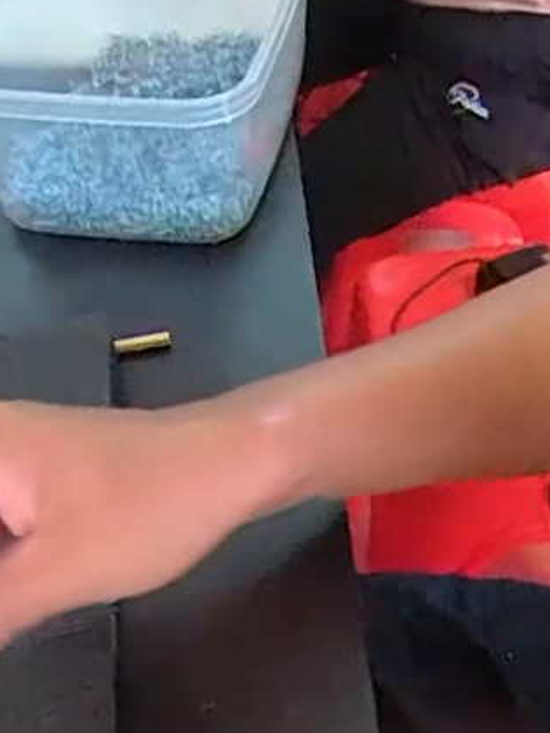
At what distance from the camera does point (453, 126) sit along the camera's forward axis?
1.002m

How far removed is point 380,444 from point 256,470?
48 mm

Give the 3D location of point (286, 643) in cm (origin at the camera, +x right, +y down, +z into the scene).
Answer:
(0.5, 10.2, 36.4)

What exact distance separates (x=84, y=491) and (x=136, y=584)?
0.110 ft

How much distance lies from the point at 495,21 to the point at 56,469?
799 mm

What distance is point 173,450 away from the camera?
30.0cm

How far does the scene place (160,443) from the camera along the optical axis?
0.985 ft

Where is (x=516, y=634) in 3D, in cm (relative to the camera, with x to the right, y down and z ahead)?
(13.1, 14.5, 52.6)

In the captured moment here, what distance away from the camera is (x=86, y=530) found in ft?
0.936

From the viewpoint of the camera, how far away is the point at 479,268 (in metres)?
0.874

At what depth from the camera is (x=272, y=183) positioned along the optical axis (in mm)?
528

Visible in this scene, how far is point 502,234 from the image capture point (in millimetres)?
1432

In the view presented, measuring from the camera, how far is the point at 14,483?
277 mm

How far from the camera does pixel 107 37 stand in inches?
25.79

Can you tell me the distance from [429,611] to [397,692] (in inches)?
1.96

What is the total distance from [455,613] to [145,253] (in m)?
0.255

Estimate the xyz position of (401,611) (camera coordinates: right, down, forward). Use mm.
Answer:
(68, 131, 521)
